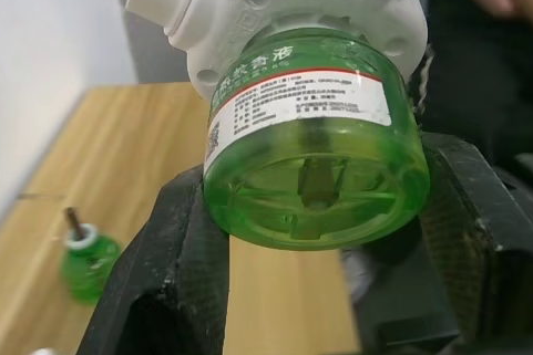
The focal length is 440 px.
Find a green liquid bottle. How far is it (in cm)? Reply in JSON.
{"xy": [330, 91], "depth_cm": 7.3}
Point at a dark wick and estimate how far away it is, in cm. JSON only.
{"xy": [74, 217], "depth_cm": 30.9}
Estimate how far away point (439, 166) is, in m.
0.079
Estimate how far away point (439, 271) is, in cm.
8.0
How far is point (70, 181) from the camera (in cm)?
36.9
